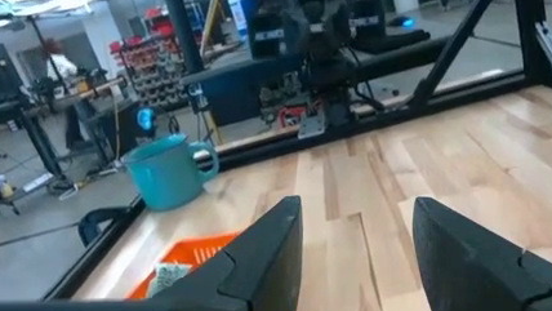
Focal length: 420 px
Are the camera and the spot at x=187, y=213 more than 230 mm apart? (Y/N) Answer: Y.
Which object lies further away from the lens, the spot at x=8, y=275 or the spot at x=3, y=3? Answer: The spot at x=3, y=3.
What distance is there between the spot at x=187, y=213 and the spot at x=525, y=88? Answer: About 459 mm.
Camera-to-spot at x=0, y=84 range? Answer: About 3560 mm.
